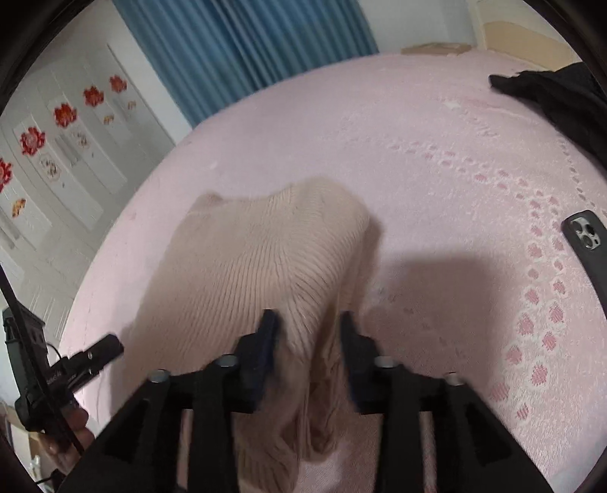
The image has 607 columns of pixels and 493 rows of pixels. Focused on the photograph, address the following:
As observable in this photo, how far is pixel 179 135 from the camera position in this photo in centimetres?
198.2

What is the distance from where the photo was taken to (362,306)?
16.2 centimetres

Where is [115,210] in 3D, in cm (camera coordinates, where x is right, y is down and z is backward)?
(-151.8, -37.6, -136.6)

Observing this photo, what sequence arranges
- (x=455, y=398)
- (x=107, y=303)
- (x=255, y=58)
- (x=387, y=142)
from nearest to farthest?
(x=455, y=398), (x=387, y=142), (x=107, y=303), (x=255, y=58)

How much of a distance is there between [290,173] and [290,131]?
0.612 feet

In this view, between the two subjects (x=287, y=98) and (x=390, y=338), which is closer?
(x=390, y=338)

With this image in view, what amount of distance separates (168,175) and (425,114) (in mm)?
781

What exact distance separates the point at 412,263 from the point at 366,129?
266 millimetres

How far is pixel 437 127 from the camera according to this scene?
10.50 inches

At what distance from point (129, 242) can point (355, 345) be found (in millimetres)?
602

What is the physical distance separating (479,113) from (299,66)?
1.822 meters

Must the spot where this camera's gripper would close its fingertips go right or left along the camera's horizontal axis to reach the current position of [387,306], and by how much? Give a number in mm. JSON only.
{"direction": "right", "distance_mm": 54}

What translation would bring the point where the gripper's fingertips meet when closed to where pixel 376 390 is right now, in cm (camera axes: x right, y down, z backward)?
(2.3, 1.0, 5.8)

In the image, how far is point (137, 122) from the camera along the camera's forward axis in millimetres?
1559

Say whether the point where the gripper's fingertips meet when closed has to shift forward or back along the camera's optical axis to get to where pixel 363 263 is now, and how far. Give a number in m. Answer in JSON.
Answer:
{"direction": "forward", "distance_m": 0.054}

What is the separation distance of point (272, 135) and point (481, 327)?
1.646ft

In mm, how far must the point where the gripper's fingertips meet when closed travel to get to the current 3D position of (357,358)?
48

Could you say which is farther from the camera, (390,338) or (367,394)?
(390,338)

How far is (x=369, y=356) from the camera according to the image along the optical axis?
0.086 meters

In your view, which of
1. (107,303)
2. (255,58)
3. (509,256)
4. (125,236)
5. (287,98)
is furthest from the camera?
(255,58)

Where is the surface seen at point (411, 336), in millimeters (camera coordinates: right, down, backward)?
(66, 50, -134)

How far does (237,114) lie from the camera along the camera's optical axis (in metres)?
0.847

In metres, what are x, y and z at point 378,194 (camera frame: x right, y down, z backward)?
(0.072, -0.065, -0.225)

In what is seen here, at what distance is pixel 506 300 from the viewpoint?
0.116m

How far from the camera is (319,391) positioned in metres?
0.131

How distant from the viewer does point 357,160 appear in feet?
0.907

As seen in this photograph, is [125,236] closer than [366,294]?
No
